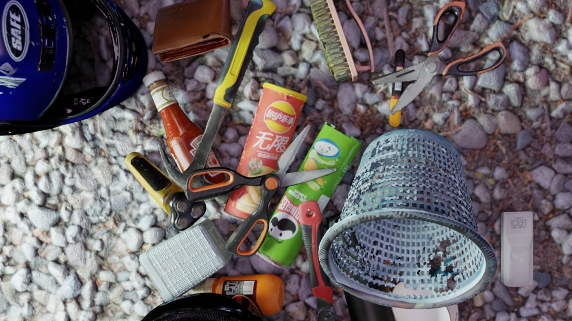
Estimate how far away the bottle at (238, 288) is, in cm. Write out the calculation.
Opposite edges: (199, 283), (281, 309)
Actual size across the line of sight ≈ 14.1 cm
Size in the image = √((281 − 199)² + (309 − 283)²) = 86 px
Focal length ≈ 490 px
Depth = focal length × actual size / size in the image = 490 × 14.1 / 86 = 80.3 cm
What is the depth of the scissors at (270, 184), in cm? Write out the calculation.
Opposite edges: (226, 249), (336, 168)
Actual size across the line of sight ≈ 20.2 cm
Size in the image = √((336 − 226)² + (249 − 168)²) = 137 px
Depth = focal length × actual size / size in the image = 490 × 20.2 / 137 = 72.2 cm
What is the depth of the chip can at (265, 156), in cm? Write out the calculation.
Opposite edges: (285, 88), (243, 219)
Actual size across the line of sight ≈ 21.8 cm
Size in the image = √((285 − 243)² + (219 − 88)²) = 138 px
Depth = focal length × actual size / size in the image = 490 × 21.8 / 138 = 77.4 cm
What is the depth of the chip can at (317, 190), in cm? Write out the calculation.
Opposite edges: (343, 133), (268, 262)
Actual size across the line of sight ≈ 23.7 cm
Size in the image = √((343 − 268)² + (262 − 133)²) = 149 px
Depth = focal length × actual size / size in the image = 490 × 23.7 / 149 = 77.9 cm
